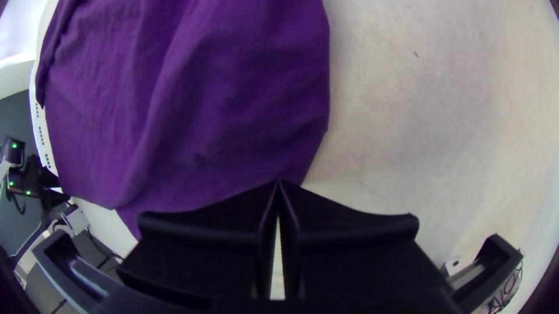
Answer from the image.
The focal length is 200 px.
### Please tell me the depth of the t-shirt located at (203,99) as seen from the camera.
9.8 cm

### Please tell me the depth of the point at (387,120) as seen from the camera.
9.6 cm

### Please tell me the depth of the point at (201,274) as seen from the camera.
3.0 cm

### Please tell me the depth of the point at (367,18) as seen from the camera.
8.3 cm

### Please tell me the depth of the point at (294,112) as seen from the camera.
9.6 cm

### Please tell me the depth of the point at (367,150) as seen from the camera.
10.3 cm

